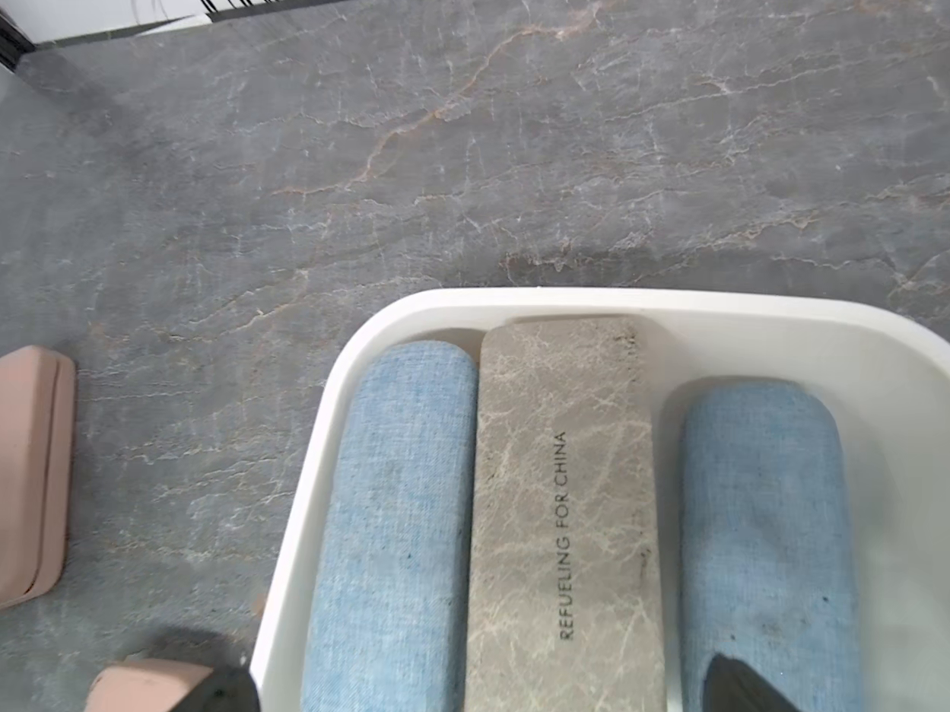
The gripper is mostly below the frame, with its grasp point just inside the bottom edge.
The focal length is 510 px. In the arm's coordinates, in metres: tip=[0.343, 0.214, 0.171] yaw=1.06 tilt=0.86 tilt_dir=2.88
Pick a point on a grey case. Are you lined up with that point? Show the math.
Grey case: pixel (567, 567)
Where the gripper would land if it went straight down: (553, 652)
Offset right in the image ≈ 0.006 m
Offset up in the image ≈ 0.026 m
Image right, in the arm's axes = (cos(yaw), sin(yaw)) = (cos(1.06), sin(1.06)) = (0.489, 0.872)
Image up, in the arm's axes = (-sin(yaw), cos(yaw)) = (-0.872, 0.489)
Move = offset right * image right + offset up * image up = 0.006 * (0.489, 0.872) + 0.026 * (-0.872, 0.489) = (-0.020, 0.018) m
New position = tip + move = (0.343, 0.214) + (-0.020, 0.018) = (0.323, 0.232) m
Length of the move = sqrt((-0.020)^2 + 0.018^2) = 0.027 m
Lined up (within 0.02 m)? 0.027 >= 0.02, so no
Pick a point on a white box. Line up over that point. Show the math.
White box: pixel (948, 432)
Where the gripper would land if it went straight down: (553, 652)
Offset right in the image ≈ 0.130 m
Offset up in the image ≈ 0.063 m
Image right, in the arm's axes = (cos(yaw), sin(yaw)) = (cos(1.06), sin(1.06)) = (0.489, 0.872)
Image up, in the arm's axes = (-sin(yaw), cos(yaw)) = (-0.872, 0.489)
Move = offset right * image right + offset up * image up = 0.130 * (0.489, 0.872) + 0.063 * (-0.872, 0.489) = (0.009, 0.144) m
New position = tip + move = (0.343, 0.214) + (0.009, 0.144) = (0.352, 0.358) m
Length of the move = sqrt(0.009^2 + 0.144^2) = 0.144 m
Lined up before moving (within 0.02 m)? 0.144 >= 0.02, so no
